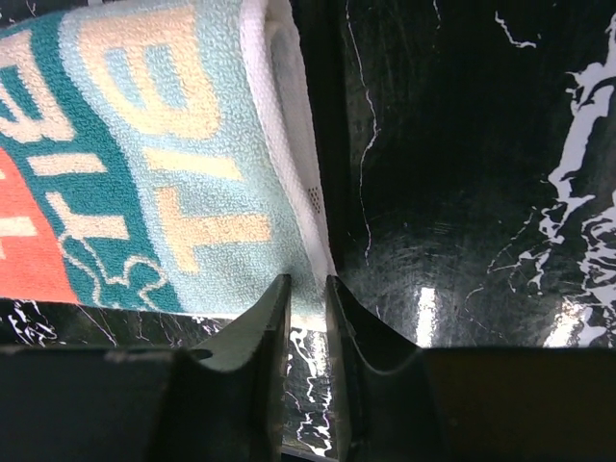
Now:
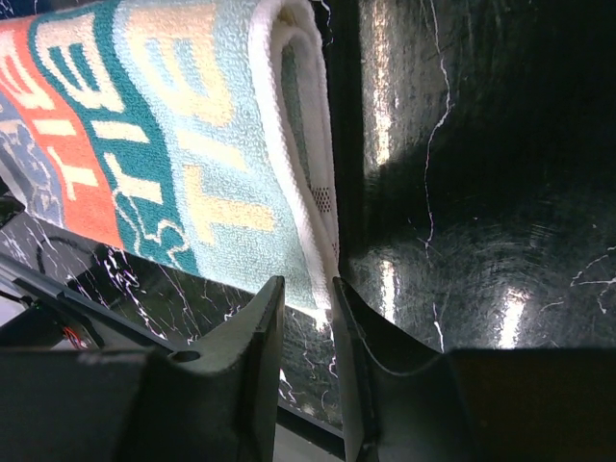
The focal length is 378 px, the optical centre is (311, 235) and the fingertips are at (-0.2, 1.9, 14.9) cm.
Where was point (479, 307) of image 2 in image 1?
[417, 303]
